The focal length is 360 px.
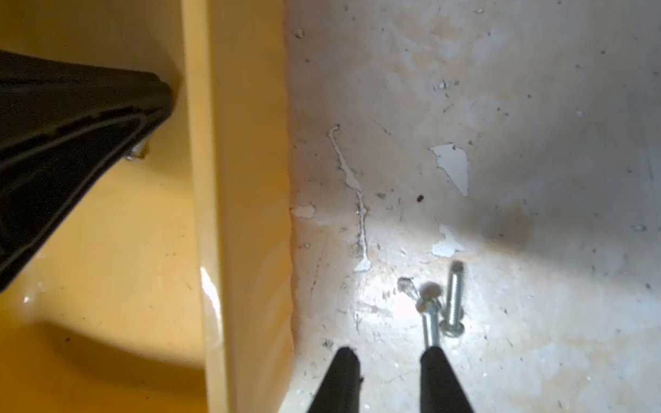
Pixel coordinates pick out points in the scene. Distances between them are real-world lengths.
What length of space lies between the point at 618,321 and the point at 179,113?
187mm

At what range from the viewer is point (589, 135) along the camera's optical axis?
0.116 meters

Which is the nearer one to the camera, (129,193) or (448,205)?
(448,205)

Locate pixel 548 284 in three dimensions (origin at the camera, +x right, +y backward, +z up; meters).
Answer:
(0.082, -0.132, -0.027)

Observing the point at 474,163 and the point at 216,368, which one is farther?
the point at 474,163

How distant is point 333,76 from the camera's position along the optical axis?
0.444 ft

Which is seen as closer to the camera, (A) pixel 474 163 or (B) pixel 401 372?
(A) pixel 474 163

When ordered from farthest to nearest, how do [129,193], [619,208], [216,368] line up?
[129,193]
[619,208]
[216,368]

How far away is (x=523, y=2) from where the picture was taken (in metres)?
0.112

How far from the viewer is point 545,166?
0.402 ft

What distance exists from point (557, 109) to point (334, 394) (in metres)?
0.110

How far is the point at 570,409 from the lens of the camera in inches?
5.55

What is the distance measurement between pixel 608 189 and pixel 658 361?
64 mm

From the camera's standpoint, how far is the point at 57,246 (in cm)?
18.8

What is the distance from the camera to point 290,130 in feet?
0.476

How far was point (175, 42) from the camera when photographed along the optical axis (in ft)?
0.482

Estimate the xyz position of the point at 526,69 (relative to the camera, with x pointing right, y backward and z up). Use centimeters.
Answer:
(6.9, -11.7, 4.5)

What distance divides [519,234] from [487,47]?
0.065 m

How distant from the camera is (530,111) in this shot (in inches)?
4.70

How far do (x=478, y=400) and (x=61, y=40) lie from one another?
0.737ft

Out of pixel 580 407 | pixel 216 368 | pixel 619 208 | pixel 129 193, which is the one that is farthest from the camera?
pixel 129 193

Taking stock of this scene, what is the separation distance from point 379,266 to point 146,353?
0.120 m

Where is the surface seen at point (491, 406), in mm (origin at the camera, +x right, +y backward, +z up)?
(66, -150, -75)
